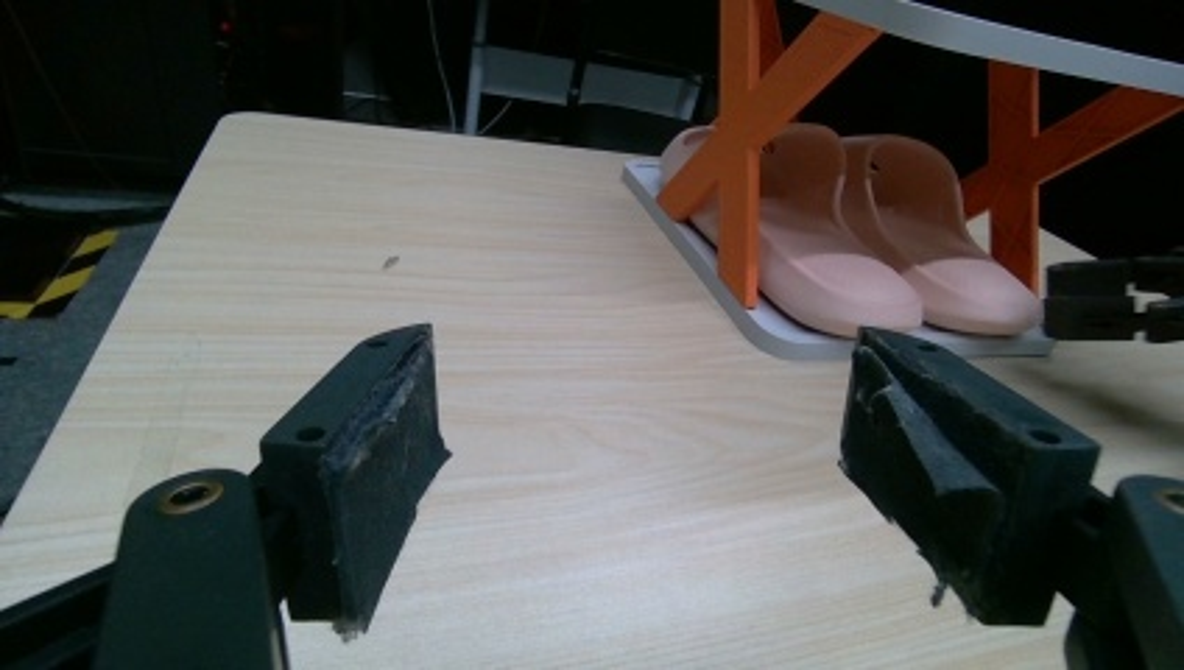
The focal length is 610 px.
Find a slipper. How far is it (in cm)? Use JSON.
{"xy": [903, 191], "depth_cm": 42.1}
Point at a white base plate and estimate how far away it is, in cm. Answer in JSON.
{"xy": [783, 339], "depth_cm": 32.7}
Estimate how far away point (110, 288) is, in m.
1.146
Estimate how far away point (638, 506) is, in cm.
22.7
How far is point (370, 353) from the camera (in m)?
0.088
